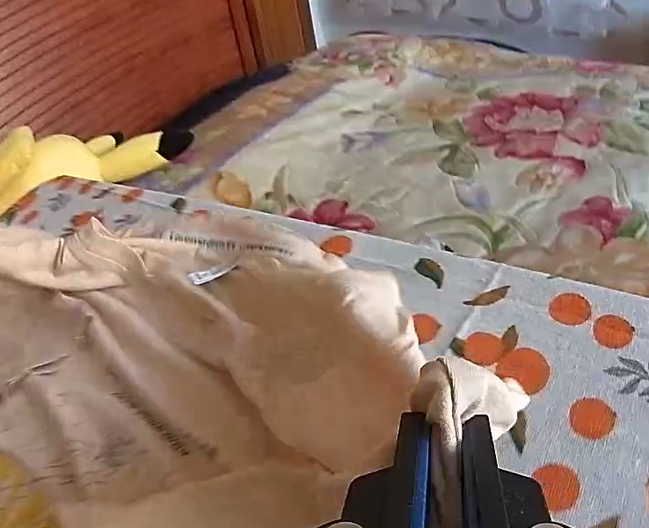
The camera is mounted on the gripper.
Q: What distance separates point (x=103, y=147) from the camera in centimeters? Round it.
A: 80 cm
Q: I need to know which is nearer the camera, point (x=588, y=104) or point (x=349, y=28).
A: point (x=588, y=104)
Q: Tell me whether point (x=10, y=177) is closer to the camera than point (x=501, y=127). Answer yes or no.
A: yes
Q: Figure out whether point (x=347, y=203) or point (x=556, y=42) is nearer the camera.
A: point (x=347, y=203)
